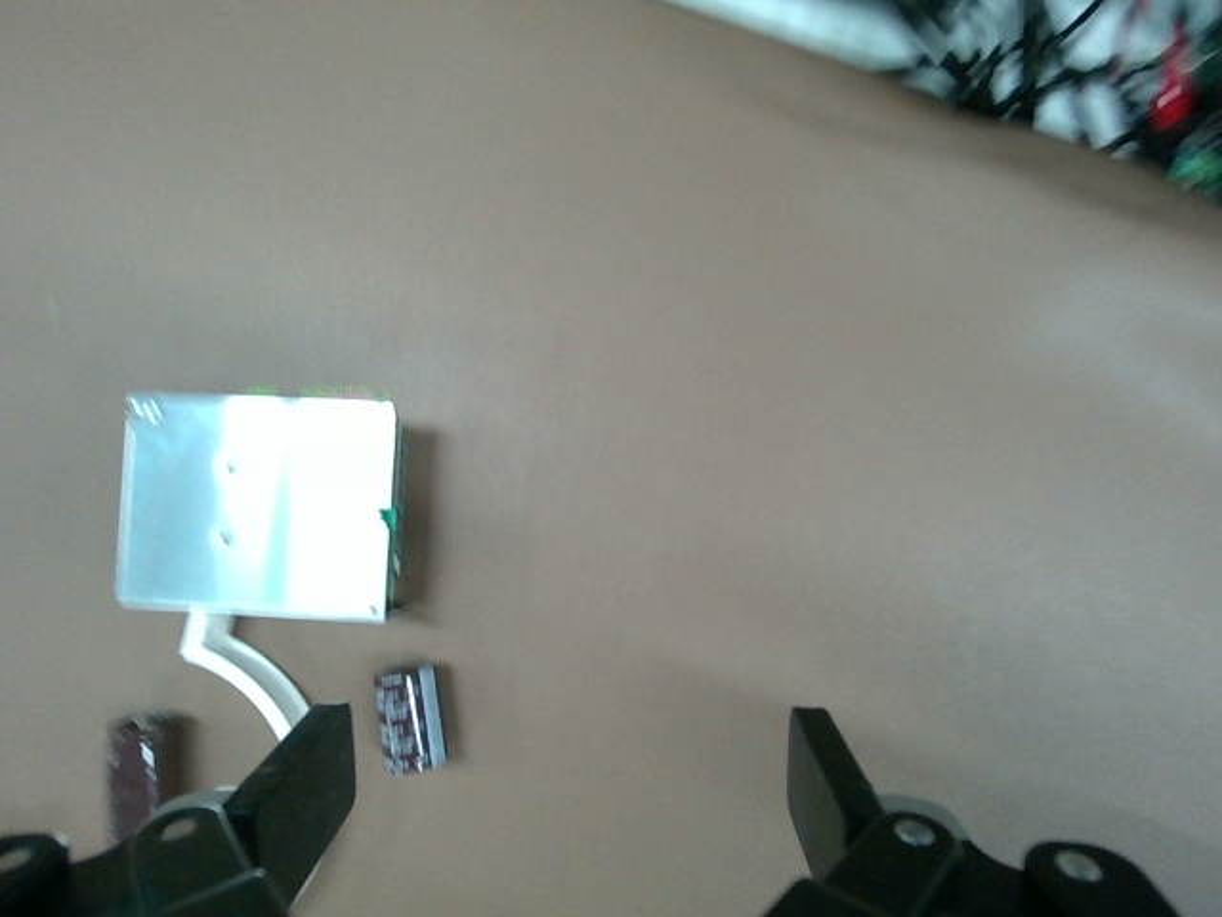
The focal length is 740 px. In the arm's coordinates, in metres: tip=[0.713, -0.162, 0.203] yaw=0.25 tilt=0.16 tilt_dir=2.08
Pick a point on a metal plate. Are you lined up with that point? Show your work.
Metal plate: at (256, 511)
Where the gripper would land: (615, 620)
Gap right in the picture ≈ -0.164 m
Gap up in the picture ≈ 0.056 m
Picture right, in the arm's axes = (cos(yaw), sin(yaw)) = (cos(0.25), sin(0.25)) = (0.969, 0.247)
Picture up, in the arm's axes = (-sin(yaw), cos(yaw)) = (-0.247, 0.969)
Move = gap right · picture right + gap up · picture up = -0.164 · (0.969, 0.247) + 0.056 · (-0.247, 0.969) = (-0.173, 0.014) m
Goal = tip + move = (0.713, -0.162) + (-0.173, 0.014) = (0.540, -0.148) m
Distance to move = √((-0.173)² + 0.014²) = 0.174 m
Lined up (within 0.02 m)? 0.174 ≥ 0.02, so no
